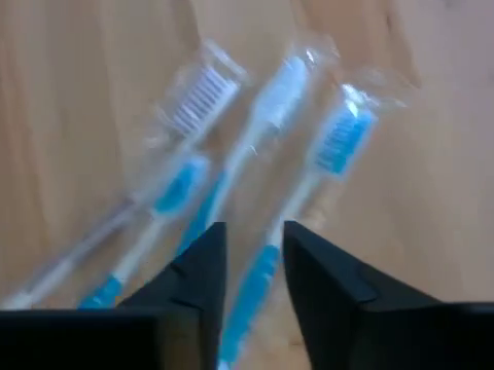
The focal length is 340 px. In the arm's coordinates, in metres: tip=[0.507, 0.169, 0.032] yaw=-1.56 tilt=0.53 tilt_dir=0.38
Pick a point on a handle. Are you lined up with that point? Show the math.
Handle: at (254, 288)
Where the gripper would land: (269, 235)
Offset right in the image: about -0.006 m
Offset up in the image: about -0.022 m
Image right, in the arm's axes = (cos(yaw), sin(yaw)) = (cos(-1.56), sin(-1.56)) = (0.011, -1.000)
Image up, in the arm's axes = (-sin(yaw), cos(yaw)) = (1.000, 0.011)
Move = offset right * image right + offset up * image up = -0.006 * (0.011, -1.000) + (-0.022) * (1.000, 0.011) = (-0.022, 0.006) m
Target = tip + move = (0.507, 0.169) + (-0.022, 0.006) = (0.485, 0.175) m
Length of the move = sqrt((-0.022)^2 + 0.006^2) = 0.023 m
Lined up (within 0.02 m)? 0.023 >= 0.02, so no
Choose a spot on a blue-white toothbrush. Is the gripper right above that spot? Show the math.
Blue-white toothbrush: at (279, 99)
Where the gripper would land: (269, 235)
Offset right in the image: about 0.006 m
Offset up in the image: about 0.059 m
Image right, in the arm's axes = (cos(yaw), sin(yaw)) = (cos(-1.56), sin(-1.56)) = (0.011, -1.000)
Image up, in the arm's axes = (-sin(yaw), cos(yaw)) = (1.000, 0.011)
Move = offset right * image right + offset up * image up = 0.006 * (0.011, -1.000) + 0.059 * (1.000, 0.011) = (0.059, -0.005) m
Target = tip + move = (0.507, 0.169) + (0.059, -0.005) = (0.566, 0.164) m
Length of the move = sqrt(0.059^2 + (-0.005)^2) = 0.059 m
Lined up (within 0.02 m)? 0.059 >= 0.02, so no
